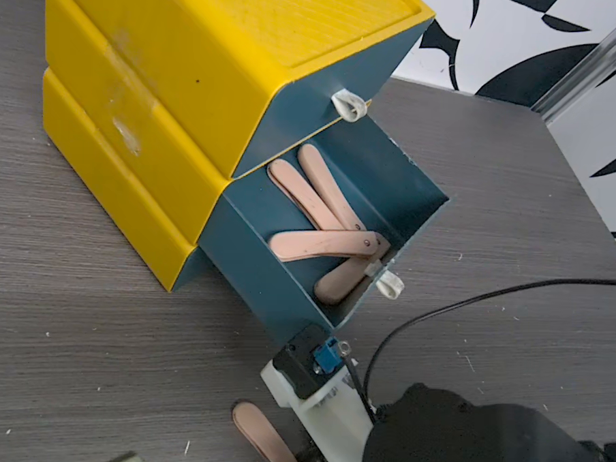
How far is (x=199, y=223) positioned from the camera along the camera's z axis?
12.38 inches

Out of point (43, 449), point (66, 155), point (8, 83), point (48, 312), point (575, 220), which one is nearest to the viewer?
point (43, 449)

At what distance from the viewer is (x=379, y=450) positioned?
8.07 inches

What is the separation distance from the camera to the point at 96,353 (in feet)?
1.089

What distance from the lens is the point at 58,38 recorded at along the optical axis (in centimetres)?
33.1

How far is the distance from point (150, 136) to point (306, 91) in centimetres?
11.1

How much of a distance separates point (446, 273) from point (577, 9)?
1.661ft

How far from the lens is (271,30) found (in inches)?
10.29

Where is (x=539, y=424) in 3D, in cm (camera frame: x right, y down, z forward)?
(7.8, 6.5, 18.3)

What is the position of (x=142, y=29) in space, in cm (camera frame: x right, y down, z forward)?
(-10.2, -11.6, 27.4)

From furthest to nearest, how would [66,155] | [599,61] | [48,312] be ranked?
[599,61] → [66,155] → [48,312]

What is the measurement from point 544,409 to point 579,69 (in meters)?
0.624

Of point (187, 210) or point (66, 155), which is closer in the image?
point (187, 210)

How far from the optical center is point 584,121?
0.959 meters

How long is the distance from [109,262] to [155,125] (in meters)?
0.144

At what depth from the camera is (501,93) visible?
3.136ft

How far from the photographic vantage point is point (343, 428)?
26.8 centimetres

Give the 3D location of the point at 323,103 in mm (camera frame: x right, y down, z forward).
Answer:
(6, -75, 312)

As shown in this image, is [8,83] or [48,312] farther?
[8,83]

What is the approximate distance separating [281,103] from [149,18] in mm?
95

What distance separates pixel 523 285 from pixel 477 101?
1.171 feet

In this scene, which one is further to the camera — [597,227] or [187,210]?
[597,227]

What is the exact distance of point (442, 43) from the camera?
0.828 m
